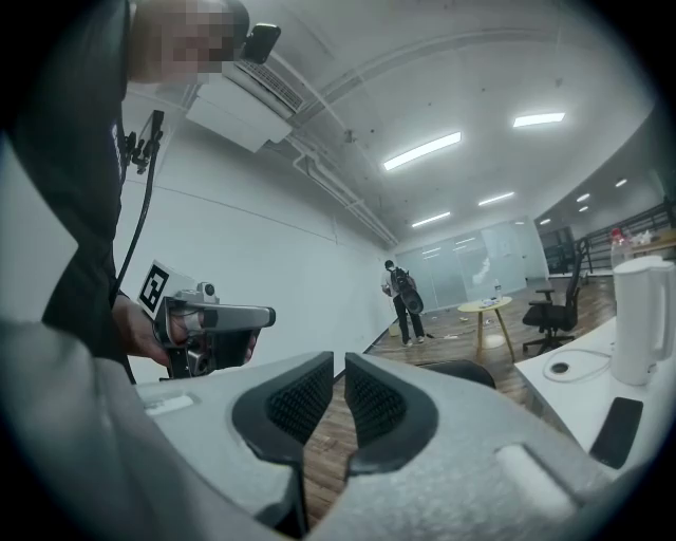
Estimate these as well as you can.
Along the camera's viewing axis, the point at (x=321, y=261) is 2.299 metres out.
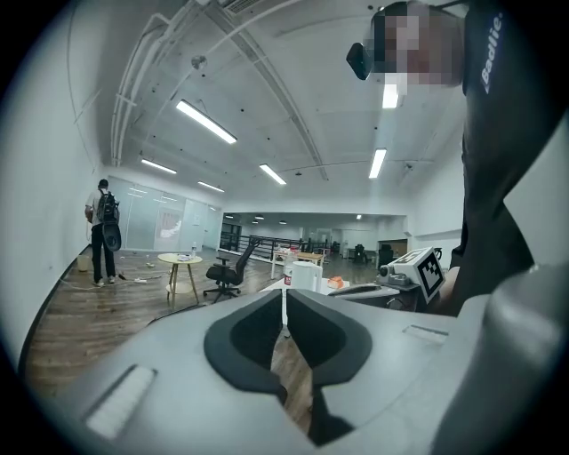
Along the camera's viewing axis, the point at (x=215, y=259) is 4.530 metres out.
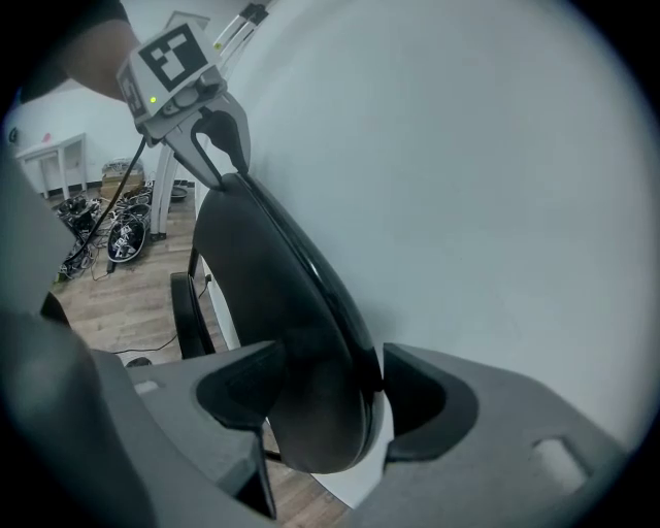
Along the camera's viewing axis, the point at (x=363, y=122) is 0.105 metres out.
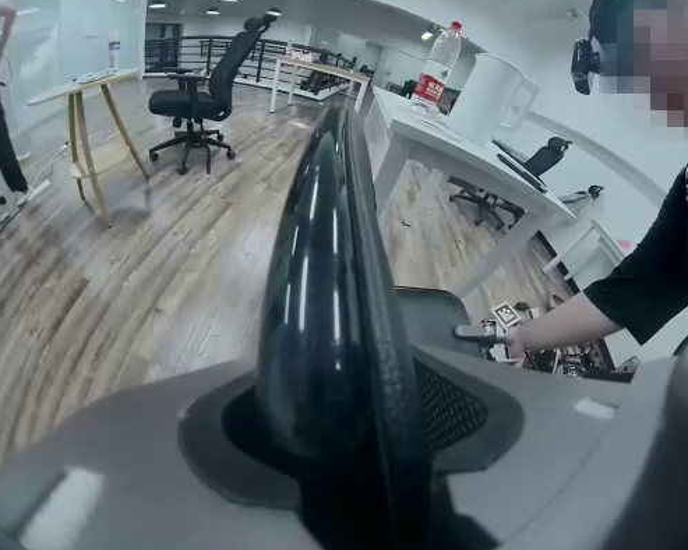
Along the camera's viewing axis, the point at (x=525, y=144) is 2.163 metres out.
